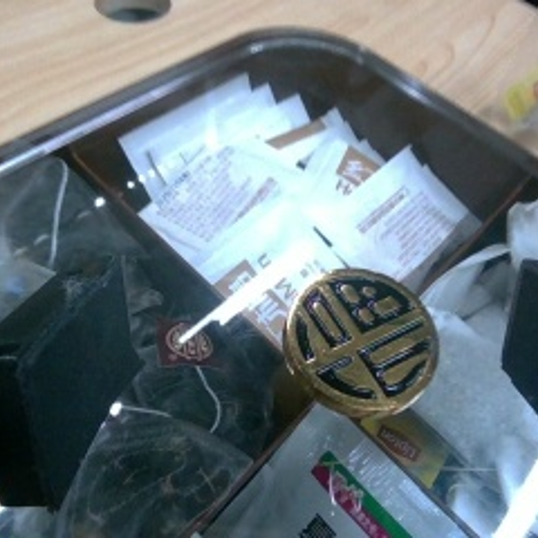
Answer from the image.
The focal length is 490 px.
The real width of the round black-and-gold disc seen at [362, 337] is roughly 3.1 cm.
In camera coordinates, the round black-and-gold disc seen at [362, 337] has a depth of 10.1 cm.
